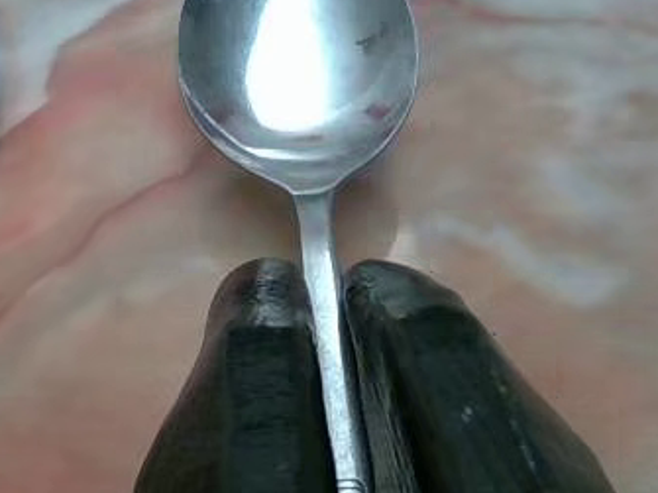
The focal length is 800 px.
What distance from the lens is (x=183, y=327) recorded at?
0.118 metres

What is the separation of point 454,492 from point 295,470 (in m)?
0.012

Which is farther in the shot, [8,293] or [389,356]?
[8,293]

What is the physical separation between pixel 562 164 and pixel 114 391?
0.087 meters

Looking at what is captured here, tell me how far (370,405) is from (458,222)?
0.179 feet

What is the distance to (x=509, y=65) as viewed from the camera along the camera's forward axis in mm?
165

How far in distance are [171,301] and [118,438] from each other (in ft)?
0.078

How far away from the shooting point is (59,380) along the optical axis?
11.2cm

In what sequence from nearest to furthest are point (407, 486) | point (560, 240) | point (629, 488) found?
point (407, 486) → point (629, 488) → point (560, 240)

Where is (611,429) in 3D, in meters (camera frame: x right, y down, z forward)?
(0.037, 0.024, 0.109)

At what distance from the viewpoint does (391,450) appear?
0.247ft

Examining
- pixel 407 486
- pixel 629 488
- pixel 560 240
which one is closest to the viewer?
pixel 407 486

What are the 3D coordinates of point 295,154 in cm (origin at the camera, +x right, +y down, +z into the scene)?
(-0.6, -1.5, 13.1)

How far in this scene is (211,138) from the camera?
0.132 m

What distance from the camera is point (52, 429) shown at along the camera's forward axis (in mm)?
106

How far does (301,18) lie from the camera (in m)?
0.135

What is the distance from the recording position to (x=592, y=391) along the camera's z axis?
11.3 cm

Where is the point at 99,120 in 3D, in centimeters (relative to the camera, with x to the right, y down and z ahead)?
(-4.5, -2.4, 15.0)

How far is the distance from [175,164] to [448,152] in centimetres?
4.9

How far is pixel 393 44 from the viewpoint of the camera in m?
0.137

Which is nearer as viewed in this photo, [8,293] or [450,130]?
[8,293]

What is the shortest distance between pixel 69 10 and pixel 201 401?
13.5cm

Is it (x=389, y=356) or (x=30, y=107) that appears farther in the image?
(x=30, y=107)
